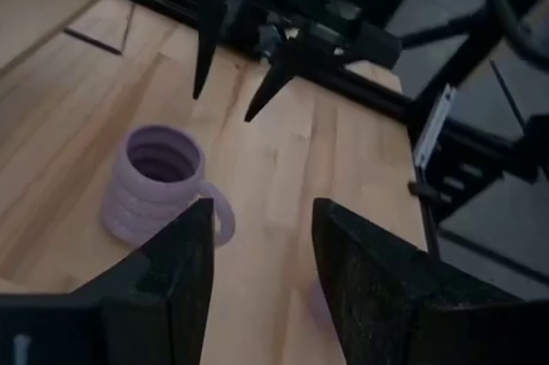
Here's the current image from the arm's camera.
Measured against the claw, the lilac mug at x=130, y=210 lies left.
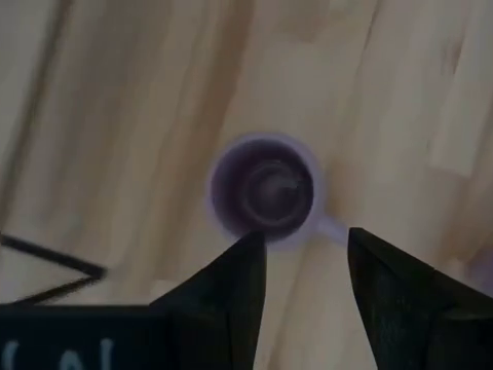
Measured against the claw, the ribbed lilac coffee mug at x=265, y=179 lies left.
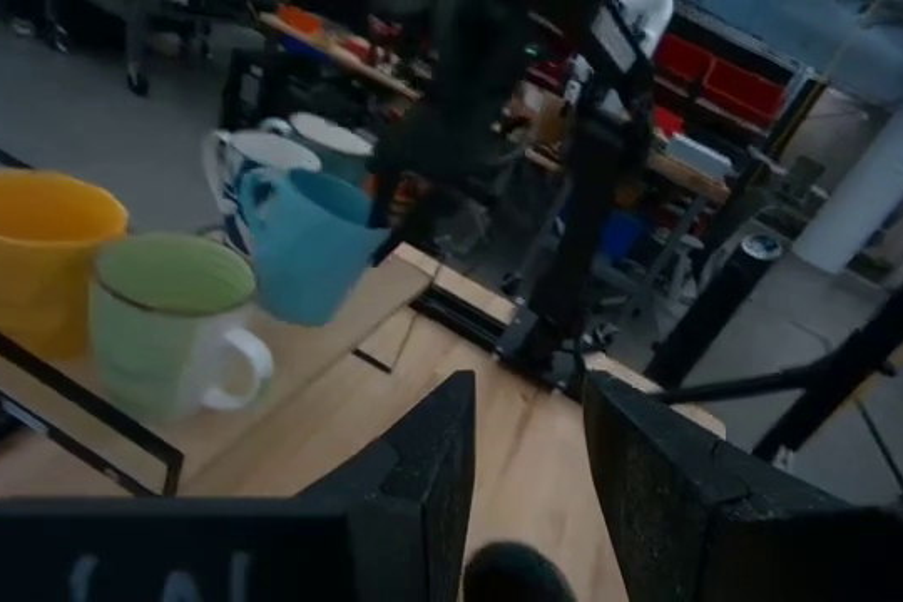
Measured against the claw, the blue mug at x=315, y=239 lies left.
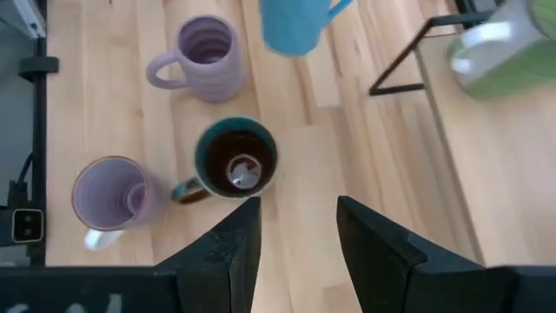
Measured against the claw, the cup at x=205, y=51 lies left.
